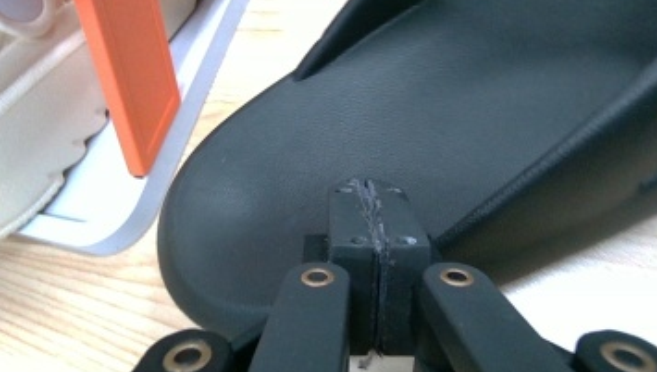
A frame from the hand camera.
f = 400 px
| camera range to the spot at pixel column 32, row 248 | 0.173 m |
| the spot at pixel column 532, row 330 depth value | 0.057 m |
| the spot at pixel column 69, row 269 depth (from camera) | 0.163 m |
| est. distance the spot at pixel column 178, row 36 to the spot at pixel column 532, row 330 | 0.194 m |
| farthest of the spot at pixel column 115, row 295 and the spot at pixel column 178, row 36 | the spot at pixel column 178, row 36 |
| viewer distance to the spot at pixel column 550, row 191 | 0.081 m |
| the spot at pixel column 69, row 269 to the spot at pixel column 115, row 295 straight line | 0.028 m |
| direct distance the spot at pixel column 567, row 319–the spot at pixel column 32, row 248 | 0.205 m |
